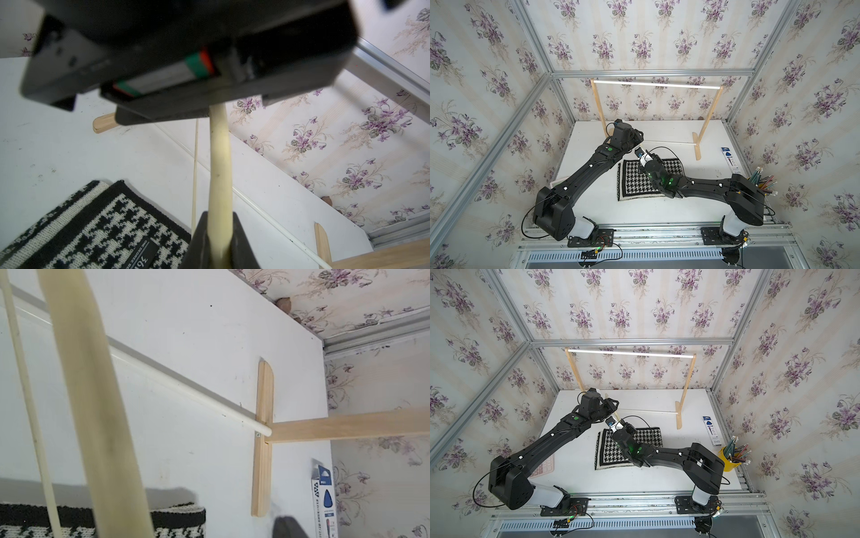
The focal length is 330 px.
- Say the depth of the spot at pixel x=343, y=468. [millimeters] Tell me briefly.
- 806 millimeters.
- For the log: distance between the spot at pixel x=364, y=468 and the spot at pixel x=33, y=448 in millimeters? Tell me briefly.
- approx 682 millimeters
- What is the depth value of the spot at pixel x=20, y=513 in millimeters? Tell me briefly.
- 270 millimeters or so.
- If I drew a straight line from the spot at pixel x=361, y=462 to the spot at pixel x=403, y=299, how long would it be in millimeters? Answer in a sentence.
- It comes to 339 millimeters.
